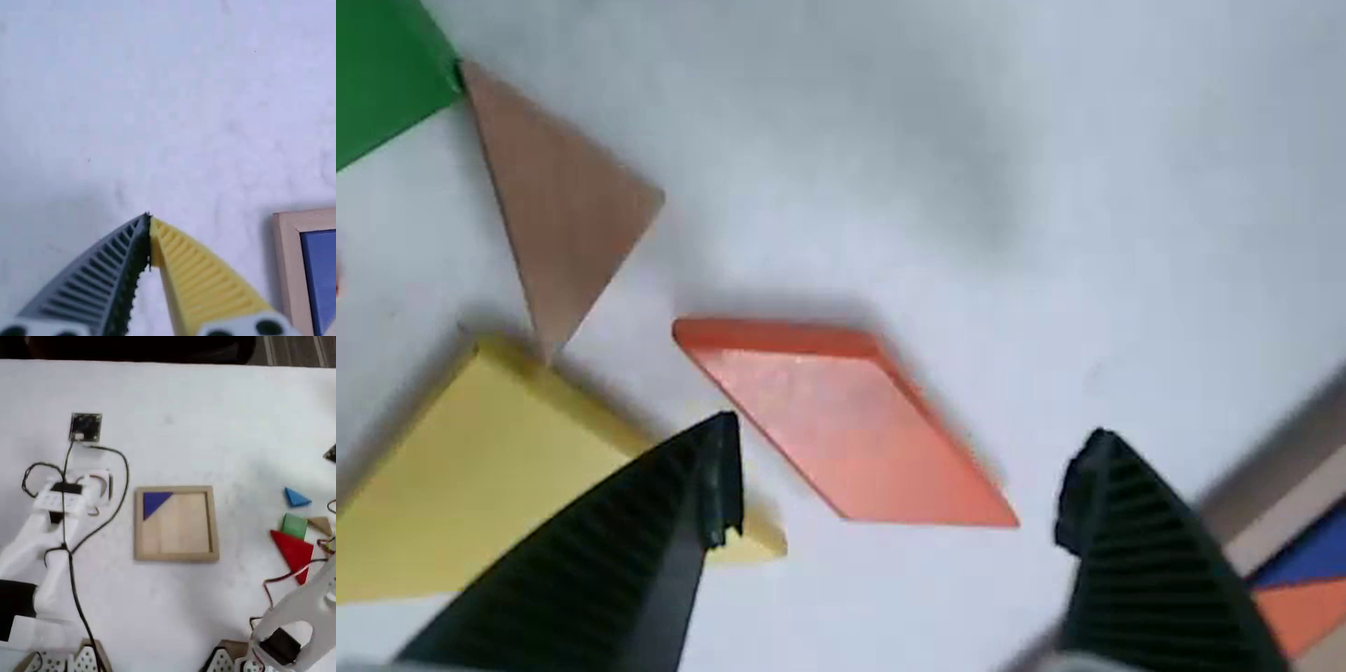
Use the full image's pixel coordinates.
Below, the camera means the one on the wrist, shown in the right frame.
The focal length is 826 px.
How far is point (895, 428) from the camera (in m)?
0.16
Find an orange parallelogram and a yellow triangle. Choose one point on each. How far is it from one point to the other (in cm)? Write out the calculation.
Orange parallelogram: pixel (843, 419), depth ≈ 16.1 cm
Yellow triangle: pixel (482, 470), depth ≈ 14.9 cm
Offset across the image ≈ 6.6 cm
Depth offset = 16.1 - 14.9 = 1.2 cm
Distance = √(offset across the image² + depth offset²) = √(6.6² + 1.2²) = 6.7 cm
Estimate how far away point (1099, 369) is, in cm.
16.7
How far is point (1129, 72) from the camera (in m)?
0.14
